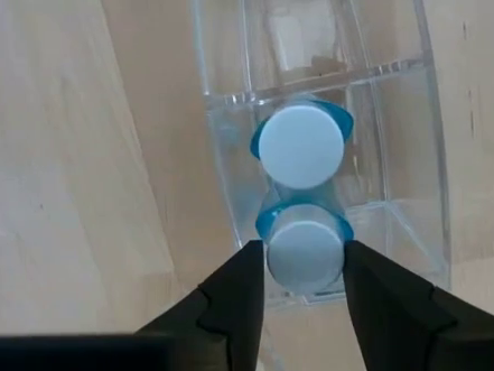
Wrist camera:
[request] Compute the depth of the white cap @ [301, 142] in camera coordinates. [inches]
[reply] 3.8 inches
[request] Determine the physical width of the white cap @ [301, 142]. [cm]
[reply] 2.2 centimeters
